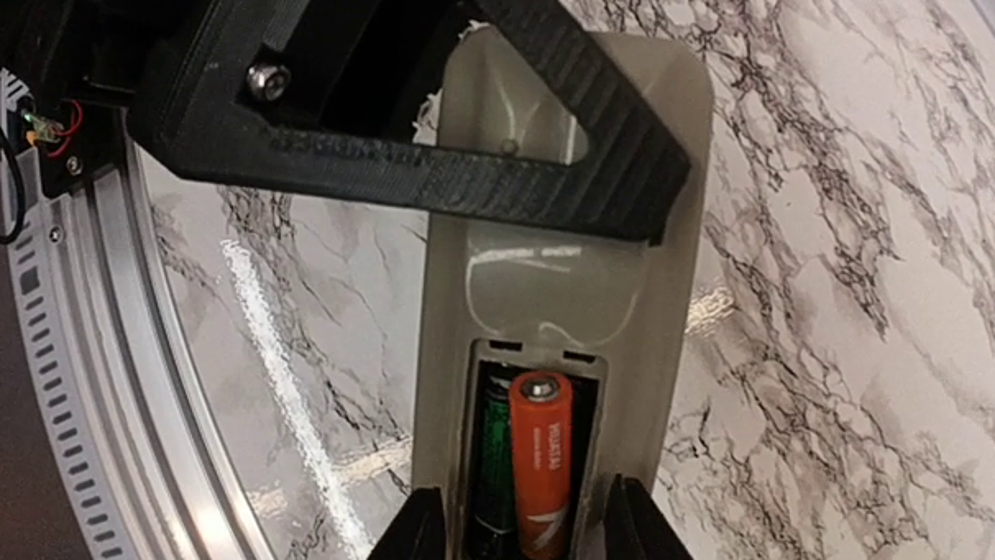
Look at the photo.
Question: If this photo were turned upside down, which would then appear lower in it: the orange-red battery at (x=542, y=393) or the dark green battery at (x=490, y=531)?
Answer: The orange-red battery.

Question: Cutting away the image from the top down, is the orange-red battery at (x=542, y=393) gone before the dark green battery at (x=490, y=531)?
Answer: Yes.

